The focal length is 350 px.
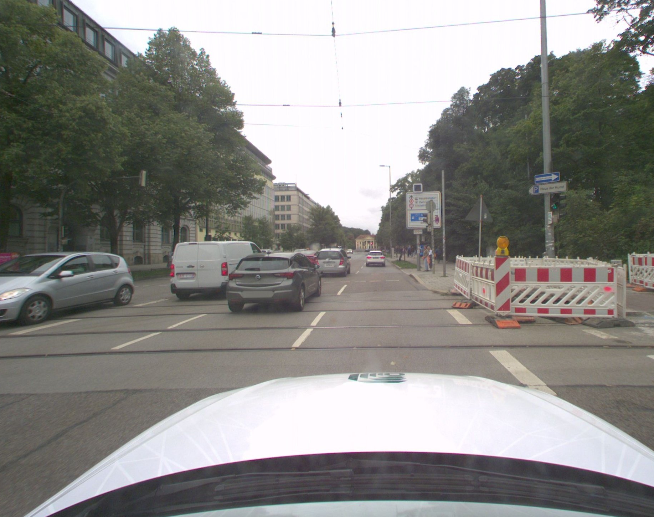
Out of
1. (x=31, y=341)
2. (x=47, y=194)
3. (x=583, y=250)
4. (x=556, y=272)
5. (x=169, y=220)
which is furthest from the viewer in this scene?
(x=169, y=220)

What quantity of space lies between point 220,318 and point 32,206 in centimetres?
2843

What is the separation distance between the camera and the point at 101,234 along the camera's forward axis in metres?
38.7

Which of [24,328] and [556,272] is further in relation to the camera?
[24,328]

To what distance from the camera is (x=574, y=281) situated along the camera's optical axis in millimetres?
5824

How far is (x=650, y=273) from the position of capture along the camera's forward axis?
9.27 m

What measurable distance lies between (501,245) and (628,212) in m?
11.6

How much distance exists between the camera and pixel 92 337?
664 cm

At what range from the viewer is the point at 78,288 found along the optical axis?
947cm

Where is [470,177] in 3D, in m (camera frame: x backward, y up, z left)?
(-25.17, 6.18, -11.15)

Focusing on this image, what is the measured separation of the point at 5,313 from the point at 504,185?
29883 mm

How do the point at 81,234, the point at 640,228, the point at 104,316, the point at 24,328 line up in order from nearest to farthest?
the point at 24,328
the point at 104,316
the point at 640,228
the point at 81,234

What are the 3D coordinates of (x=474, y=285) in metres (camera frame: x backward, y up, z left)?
(-8.20, -0.67, -3.70)

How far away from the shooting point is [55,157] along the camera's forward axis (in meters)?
16.1

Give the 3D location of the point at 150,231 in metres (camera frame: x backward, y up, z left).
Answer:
(-41.53, 3.13, 19.24)

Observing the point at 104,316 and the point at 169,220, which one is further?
the point at 169,220

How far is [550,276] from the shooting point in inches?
234

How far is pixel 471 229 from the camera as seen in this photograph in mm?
26294

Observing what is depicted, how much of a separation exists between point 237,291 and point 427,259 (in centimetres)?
1662

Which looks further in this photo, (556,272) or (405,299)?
(405,299)

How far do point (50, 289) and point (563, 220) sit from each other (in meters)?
19.3

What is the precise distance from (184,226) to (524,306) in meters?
48.9

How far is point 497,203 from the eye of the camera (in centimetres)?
2494
